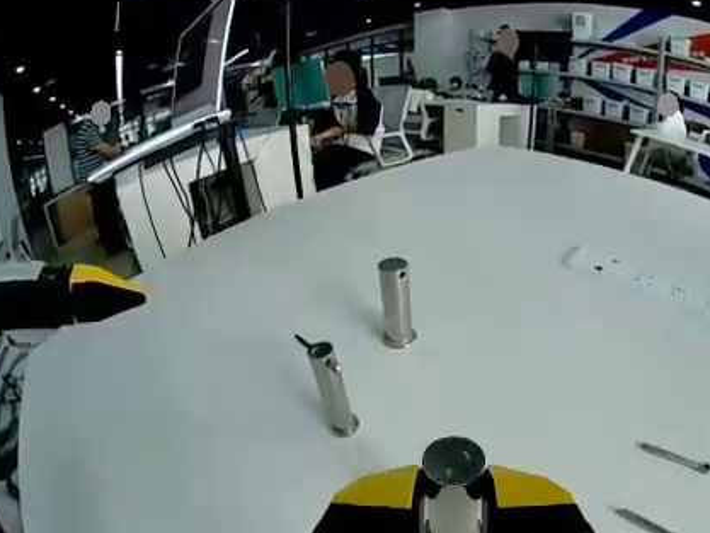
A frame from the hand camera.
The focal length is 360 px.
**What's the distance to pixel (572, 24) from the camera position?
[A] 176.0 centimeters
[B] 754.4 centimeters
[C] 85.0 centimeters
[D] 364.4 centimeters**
D

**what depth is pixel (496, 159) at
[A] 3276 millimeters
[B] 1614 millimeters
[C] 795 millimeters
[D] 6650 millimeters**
C

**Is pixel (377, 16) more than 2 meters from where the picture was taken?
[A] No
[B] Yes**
B

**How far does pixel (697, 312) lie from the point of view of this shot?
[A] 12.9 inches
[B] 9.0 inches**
B

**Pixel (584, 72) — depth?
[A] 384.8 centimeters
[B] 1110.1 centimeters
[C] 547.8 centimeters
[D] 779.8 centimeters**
A

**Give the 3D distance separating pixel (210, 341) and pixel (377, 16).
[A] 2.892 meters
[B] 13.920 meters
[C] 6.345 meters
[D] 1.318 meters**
C

